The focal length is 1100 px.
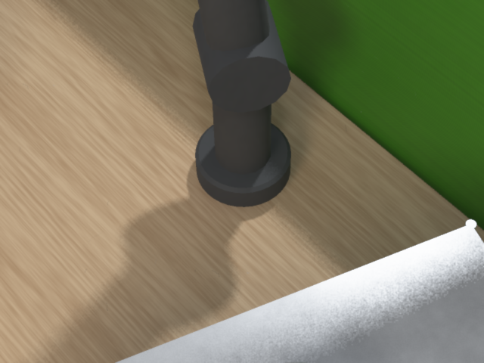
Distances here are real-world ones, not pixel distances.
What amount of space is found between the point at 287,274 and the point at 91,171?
25.8cm

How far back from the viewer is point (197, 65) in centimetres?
133.4

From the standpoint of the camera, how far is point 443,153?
1183mm

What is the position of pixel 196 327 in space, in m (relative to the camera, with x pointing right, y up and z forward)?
(-0.047, -0.150, 1.130)

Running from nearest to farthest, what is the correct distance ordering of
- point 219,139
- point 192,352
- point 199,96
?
point 192,352 < point 219,139 < point 199,96

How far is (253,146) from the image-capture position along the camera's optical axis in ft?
3.804

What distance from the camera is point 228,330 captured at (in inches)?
35.54

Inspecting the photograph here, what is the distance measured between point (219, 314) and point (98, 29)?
16.87 inches

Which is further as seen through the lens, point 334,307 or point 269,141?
point 269,141

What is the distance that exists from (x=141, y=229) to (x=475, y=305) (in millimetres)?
420

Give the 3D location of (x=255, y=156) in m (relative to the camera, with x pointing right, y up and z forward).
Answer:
(0.014, 0.027, 1.174)

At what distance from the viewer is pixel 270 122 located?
1.157m

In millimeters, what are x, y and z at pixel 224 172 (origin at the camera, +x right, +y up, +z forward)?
(-19, 10, 1199)

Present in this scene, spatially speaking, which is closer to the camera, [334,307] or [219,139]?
[334,307]

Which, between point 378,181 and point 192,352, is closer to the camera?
point 192,352

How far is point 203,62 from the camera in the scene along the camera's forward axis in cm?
106.3

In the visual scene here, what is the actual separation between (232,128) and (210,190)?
0.334 feet

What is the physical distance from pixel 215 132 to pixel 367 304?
0.327m

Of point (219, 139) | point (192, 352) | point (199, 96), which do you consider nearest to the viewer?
point (192, 352)

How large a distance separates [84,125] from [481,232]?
468 mm

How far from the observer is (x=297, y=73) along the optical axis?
1334mm

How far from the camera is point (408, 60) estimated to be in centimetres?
113.3

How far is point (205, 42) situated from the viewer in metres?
1.061
